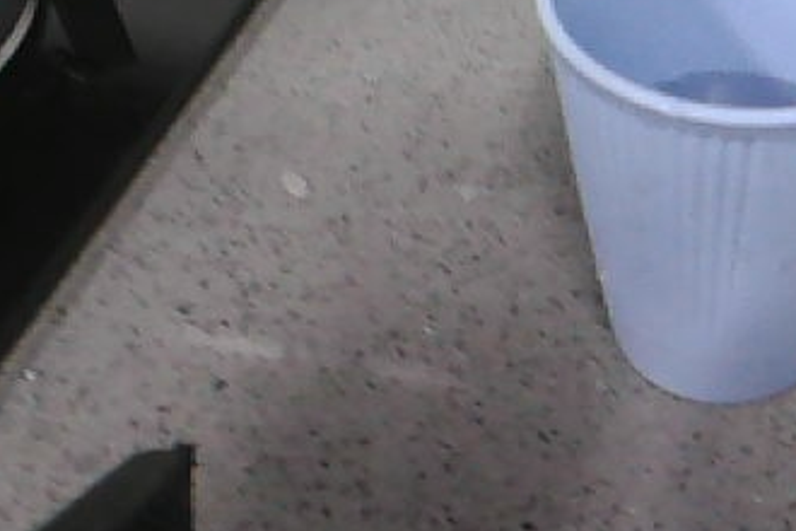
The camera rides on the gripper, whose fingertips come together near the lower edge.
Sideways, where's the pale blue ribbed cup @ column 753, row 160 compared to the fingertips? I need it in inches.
1.3 right

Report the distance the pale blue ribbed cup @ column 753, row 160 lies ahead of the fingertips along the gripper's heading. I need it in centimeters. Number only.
9.8

